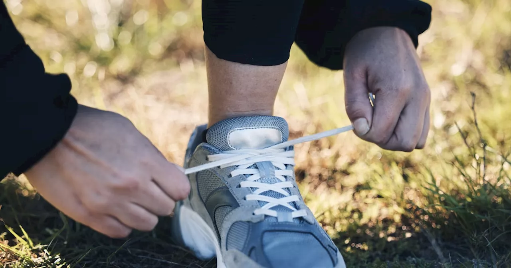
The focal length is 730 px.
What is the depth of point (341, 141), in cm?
91.7
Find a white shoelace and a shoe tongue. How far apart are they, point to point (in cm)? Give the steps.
White shoelace: at (279, 171), depth ≈ 67.2 cm
Shoe tongue: at (248, 133), depth ≈ 66.2 cm
Gap across the image ≈ 4.6 cm
Depth gap = 67.2 - 66.2 = 1.0 cm
Straight-line distance = sqrt(gap across the image^2 + depth gap^2) = sqrt(4.6^2 + 1.0^2) = 4.7 cm
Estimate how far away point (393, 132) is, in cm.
69.2
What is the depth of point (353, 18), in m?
0.726
